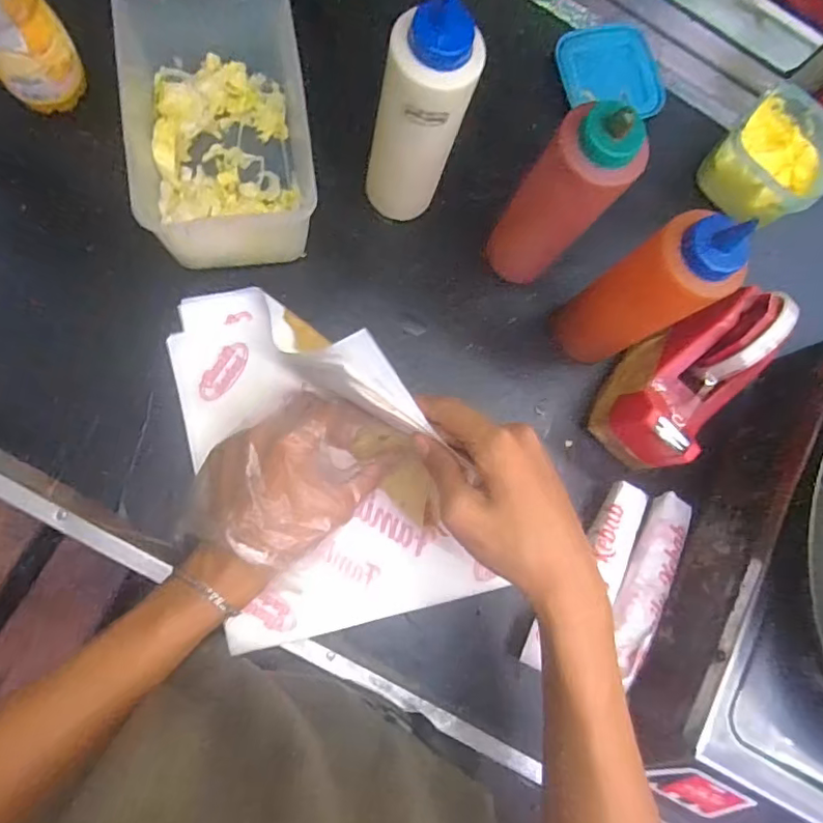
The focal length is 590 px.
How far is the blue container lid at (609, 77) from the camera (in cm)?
58.5
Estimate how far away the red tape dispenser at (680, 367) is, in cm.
48.5
